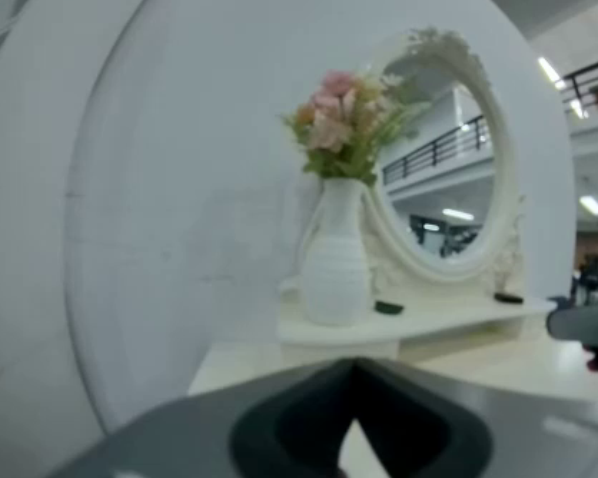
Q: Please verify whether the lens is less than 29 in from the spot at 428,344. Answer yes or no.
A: yes
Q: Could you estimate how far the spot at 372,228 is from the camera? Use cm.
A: Approximately 38.3 cm.
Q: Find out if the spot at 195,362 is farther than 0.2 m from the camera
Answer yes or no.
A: yes
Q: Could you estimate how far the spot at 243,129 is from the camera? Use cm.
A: Estimated at 40.7 cm.
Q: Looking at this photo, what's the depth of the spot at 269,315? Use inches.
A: It's roughly 16.0 in from the lens.
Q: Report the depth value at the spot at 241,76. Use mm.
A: The depth is 403 mm.
